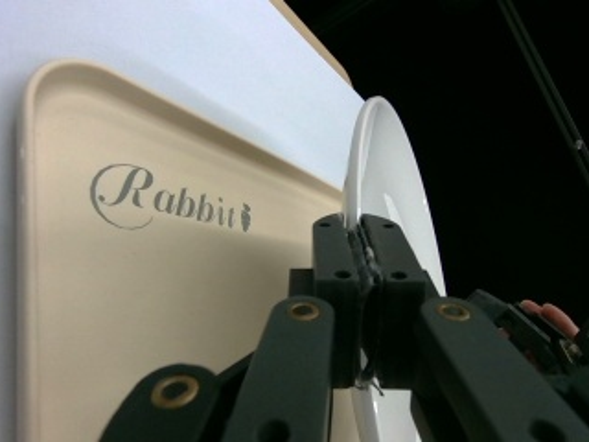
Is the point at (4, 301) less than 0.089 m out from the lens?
no
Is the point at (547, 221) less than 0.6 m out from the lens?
no
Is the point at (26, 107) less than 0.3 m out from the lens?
yes
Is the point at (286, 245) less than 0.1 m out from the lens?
no
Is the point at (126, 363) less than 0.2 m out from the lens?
yes
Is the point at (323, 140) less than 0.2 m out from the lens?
no
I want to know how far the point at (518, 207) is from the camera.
The picture puts the point at (518, 207) at a depth of 1.155 m.
